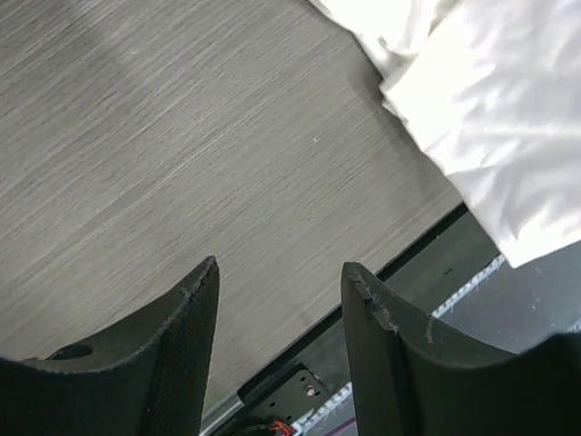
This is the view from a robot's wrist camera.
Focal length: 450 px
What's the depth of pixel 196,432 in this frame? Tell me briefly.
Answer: Maybe 110 mm.
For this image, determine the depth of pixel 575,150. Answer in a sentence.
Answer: It's 317 mm away.
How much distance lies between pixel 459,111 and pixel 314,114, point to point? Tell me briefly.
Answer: Roughly 106 mm in a straight line.
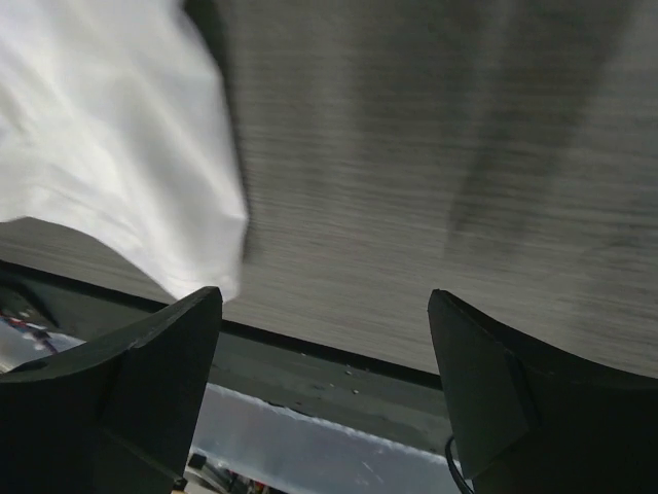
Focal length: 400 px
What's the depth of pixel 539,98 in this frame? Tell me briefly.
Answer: Maybe 106 mm.
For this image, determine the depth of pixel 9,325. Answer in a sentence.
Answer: It's 484 mm away.
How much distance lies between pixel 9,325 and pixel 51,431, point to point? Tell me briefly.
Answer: Roughly 552 mm in a straight line.
